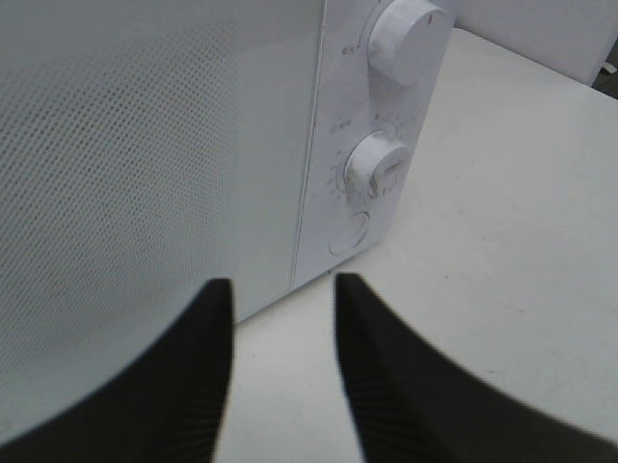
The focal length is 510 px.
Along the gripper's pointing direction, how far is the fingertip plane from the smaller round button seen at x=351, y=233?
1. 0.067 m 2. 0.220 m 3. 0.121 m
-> 2
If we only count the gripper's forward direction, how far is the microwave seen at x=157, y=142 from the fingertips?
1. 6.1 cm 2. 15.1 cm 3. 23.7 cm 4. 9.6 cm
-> 4
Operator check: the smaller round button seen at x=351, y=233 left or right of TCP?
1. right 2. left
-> 1
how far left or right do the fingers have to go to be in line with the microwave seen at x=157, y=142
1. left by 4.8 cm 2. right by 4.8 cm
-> 1
